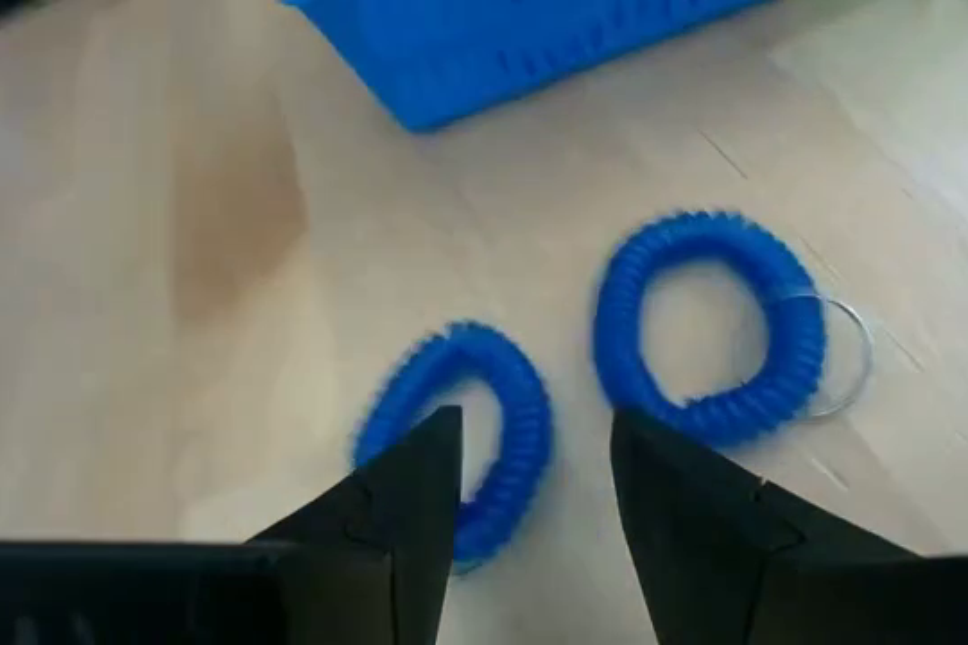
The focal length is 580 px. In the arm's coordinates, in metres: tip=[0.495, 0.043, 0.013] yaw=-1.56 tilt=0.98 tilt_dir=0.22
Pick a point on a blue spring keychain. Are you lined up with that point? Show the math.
Blue spring keychain: at (526, 436)
Spot straight below the gripper: (550, 446)
Gap right in the image ≈ -0.004 m
Gap up in the image ≈ 0.003 m
Image right, in the arm's axes = (cos(yaw), sin(yaw)) = (cos(-1.56), sin(-1.56)) = (0.011, -1.000)
Image up, in the arm's axes = (-sin(yaw), cos(yaw)) = (1.000, 0.011)
Move = gap right × image right + gap up × image up = -0.004 × (0.011, -1.000) + 0.003 × (1.000, 0.011) = (0.003, 0.004) m
Goal = tip + move = (0.495, 0.043) + (0.003, 0.004) = (0.498, 0.047) m
Length of the move = √(0.003² + 0.004²) = 0.005 m
Lined up (within 0.02 m)? 0.005 < 0.02, so yes
